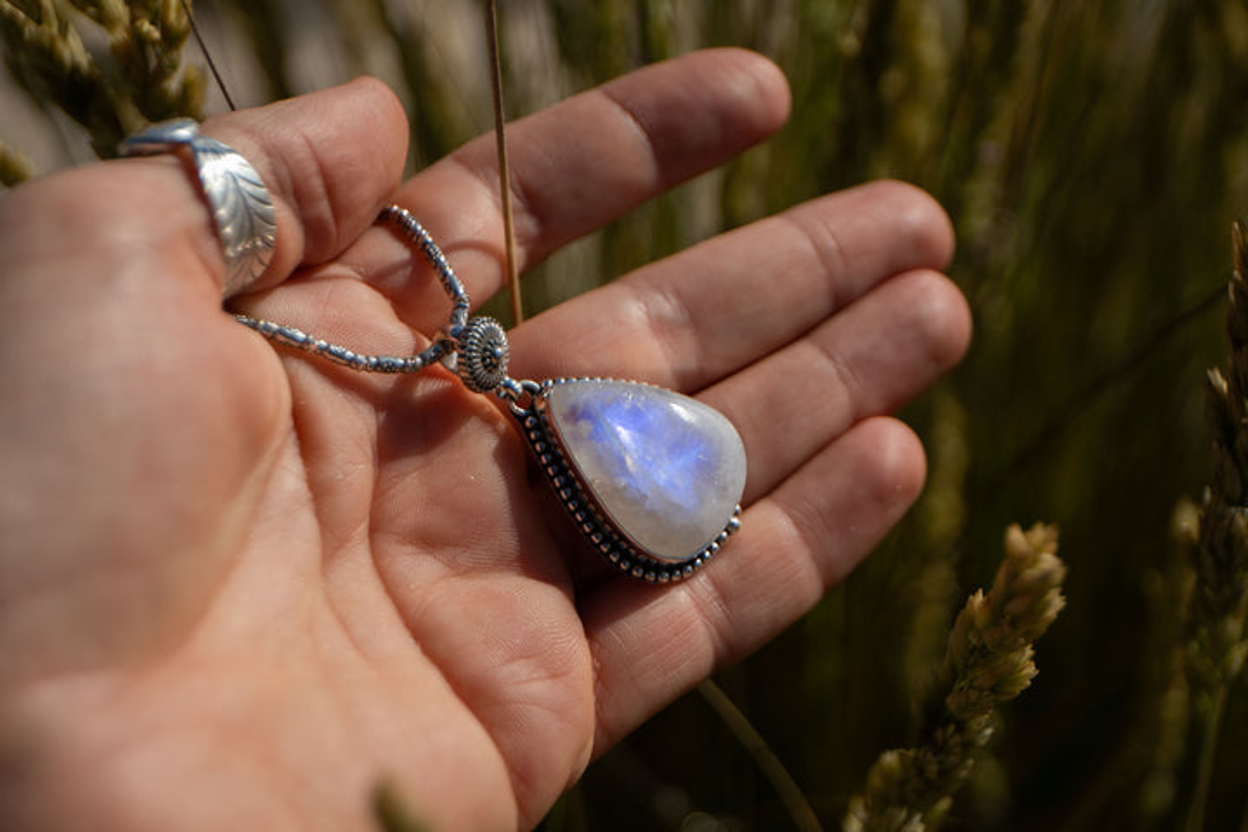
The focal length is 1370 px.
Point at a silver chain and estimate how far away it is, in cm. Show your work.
Location: (442, 344)
Edges: (234, 316), (505, 344)
Size in pixels = sqrt((505 - 234)^2 + (344 - 316)^2) = 272 px
Actual size ≈ 4.4 cm
Distance from the camera = focal length * actual size / size in pixels = 1370 * 4.4 / 272 = 22.2 cm
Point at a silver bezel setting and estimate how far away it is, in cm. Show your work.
Location: (593, 508)
Edges: (515, 411), (680, 579)
Size in pixels = sqrt((680 - 515)^2 + (579 - 411)^2) = 235 px
Actual size ≈ 3.8 cm
Distance from the camera = focal length * actual size / size in pixels = 1370 * 3.8 / 235 = 22.2 cm
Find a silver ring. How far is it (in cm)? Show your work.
Location: (221, 195)
Edges: (167, 122), (267, 264)
Size in pixels = sqrt((267 - 167)^2 + (264 - 122)^2) = 174 px
Actual size ≈ 2.5 cm
Distance from the camera = focal length * actual size / size in pixels = 1370 * 2.5 / 174 = 19.7 cm
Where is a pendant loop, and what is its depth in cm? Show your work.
Location: (482, 354)
Edges: (481, 392), (484, 318)
Size in pixels = sqrt((484 - 481)^2 + (392 - 318)^2) = 74 px
Actual size ≈ 1.2 cm
Distance from the camera = focal length * actual size / size in pixels = 1370 * 1.2 / 74 = 22.2 cm
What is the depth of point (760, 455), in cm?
24.2
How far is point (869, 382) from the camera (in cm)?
24.5
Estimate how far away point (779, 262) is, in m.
0.246
